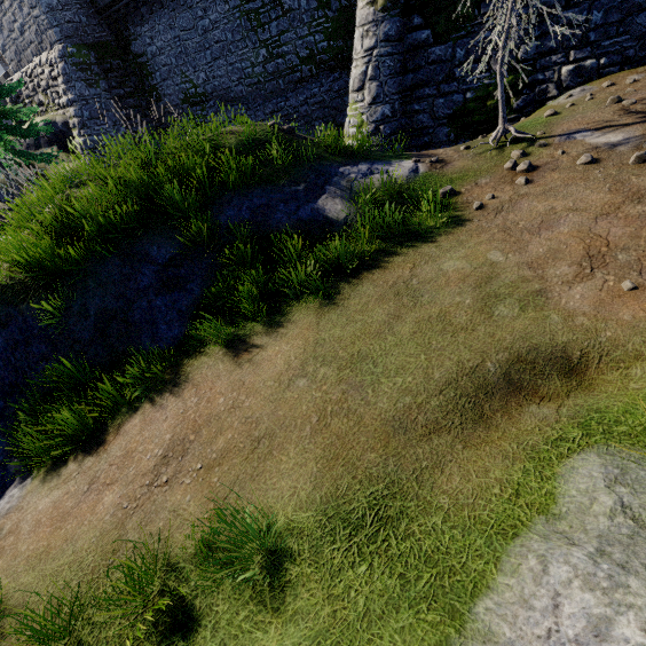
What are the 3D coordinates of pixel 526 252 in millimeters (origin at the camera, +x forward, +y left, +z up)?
(5890, -3318, 1153)

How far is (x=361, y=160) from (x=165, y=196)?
4.95m

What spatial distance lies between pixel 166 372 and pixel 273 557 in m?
4.12

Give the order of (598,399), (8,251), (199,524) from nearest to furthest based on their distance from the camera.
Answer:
(598,399) → (199,524) → (8,251)

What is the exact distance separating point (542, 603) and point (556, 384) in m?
2.45

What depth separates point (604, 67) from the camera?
10.3m

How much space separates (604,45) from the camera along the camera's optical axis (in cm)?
1019

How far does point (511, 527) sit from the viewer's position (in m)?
3.16

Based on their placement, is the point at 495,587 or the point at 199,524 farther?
the point at 199,524

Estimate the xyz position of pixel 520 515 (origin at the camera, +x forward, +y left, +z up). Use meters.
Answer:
(3.20, -1.72, -1.67)

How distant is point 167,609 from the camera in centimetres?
403

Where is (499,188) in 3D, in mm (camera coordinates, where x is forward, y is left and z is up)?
(7744, -3811, 2900)

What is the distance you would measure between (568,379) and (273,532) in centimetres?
377

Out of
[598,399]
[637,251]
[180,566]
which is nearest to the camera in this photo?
[598,399]

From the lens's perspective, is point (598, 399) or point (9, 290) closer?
point (598, 399)

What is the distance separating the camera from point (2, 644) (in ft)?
13.6

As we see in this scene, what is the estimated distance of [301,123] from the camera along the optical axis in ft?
63.8

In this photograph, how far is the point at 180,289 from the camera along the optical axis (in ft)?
25.3

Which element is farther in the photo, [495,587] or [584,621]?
[495,587]

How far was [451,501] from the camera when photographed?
143 inches

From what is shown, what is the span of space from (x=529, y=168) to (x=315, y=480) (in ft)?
25.4

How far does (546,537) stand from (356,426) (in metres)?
2.23

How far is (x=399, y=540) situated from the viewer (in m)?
3.55
